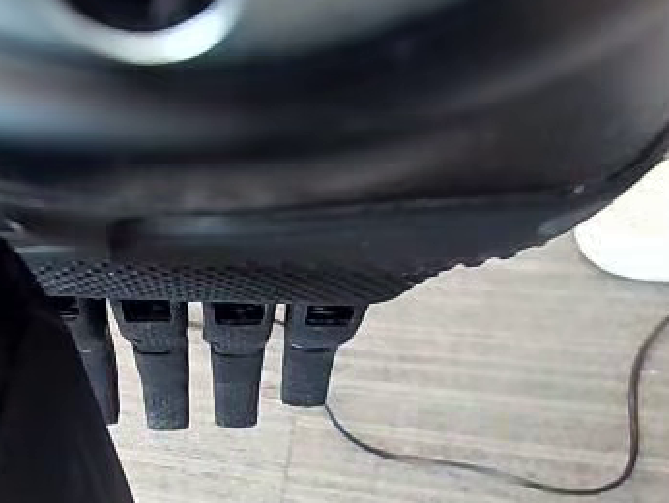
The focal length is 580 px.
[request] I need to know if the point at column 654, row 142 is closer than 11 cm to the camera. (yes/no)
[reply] yes
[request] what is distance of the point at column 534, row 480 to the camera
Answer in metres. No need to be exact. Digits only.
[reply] 0.61
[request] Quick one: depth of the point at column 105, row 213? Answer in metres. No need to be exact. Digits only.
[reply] 0.06
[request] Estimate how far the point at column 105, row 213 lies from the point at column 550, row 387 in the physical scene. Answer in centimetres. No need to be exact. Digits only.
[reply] 64
